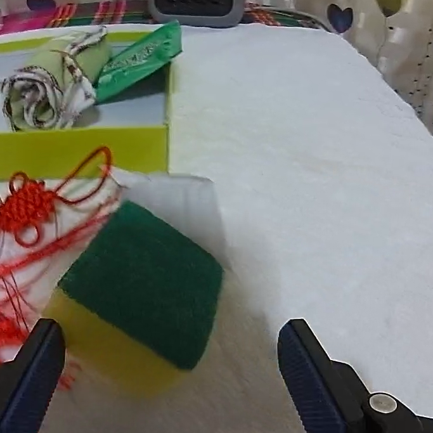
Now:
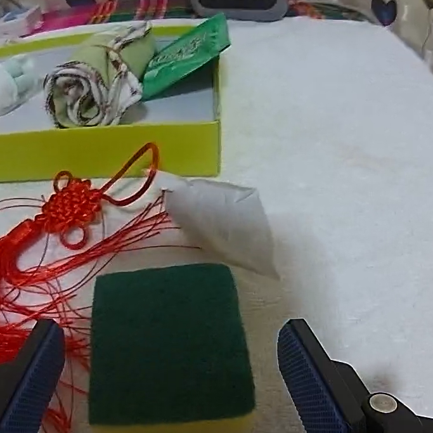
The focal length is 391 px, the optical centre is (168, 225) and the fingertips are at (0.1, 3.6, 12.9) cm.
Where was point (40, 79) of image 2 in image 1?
out of view
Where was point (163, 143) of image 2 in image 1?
[115, 146]
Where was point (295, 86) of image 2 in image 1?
[245, 92]
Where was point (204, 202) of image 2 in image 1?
[160, 199]
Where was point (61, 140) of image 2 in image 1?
[17, 142]
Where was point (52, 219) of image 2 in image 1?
[7, 218]
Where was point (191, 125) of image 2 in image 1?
[142, 129]
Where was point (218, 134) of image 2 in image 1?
[167, 137]
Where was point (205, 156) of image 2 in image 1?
[155, 159]
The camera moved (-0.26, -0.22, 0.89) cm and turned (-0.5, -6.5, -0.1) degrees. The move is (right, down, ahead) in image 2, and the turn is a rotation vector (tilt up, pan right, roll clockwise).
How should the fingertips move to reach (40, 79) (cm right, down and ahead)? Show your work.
In image 1: out of view, so can't triangulate
Depth ≈ 30.5 cm
Right of the camera ≈ -10.9 cm
Down from the camera ≈ -12.5 cm
From the fingertips = (right, down, depth) − fingertips = (-10.9, -12.5, 30.5) − (0.1, 3.6, 12.9) = (-11.0, -16.1, 17.6) cm
Is that point where the fingertips would close? no
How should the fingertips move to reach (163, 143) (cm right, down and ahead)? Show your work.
In image 1: (115, 146)
Lens distortion: small
Without the rotation = (115, 146) rotated by (0.5, 6.5, 0.1) degrees = (160, 143)
Shift in x = 160 − 163 = -3 px, too small to triangulate
Depth ≈ 18.7 cm
Right of the camera = (x − centre x) × depth ÷ focal length = (163 − 168) × 18.7 ÷ 391 = -0.2 cm
Down from the camera = (y − centre y) × depth ÷ focal length = (143 − 225) × 18.7 ÷ 391 = -3.9 cm
From the fingertips = (right, down, depth) − fingertips = (-0.2, -3.9, 18.7) − (0.1, 3.6, 12.9) = (-0.3, -7.5, 5.8) cm
Is that point where the fingertips would close? no
